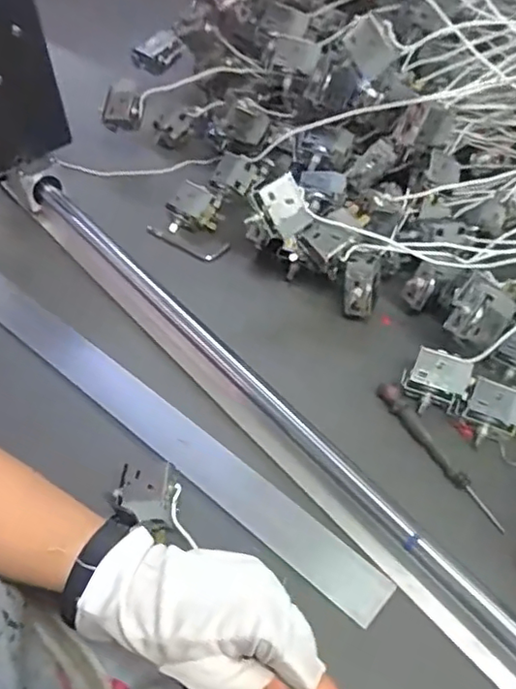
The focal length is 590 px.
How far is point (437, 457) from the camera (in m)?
0.442
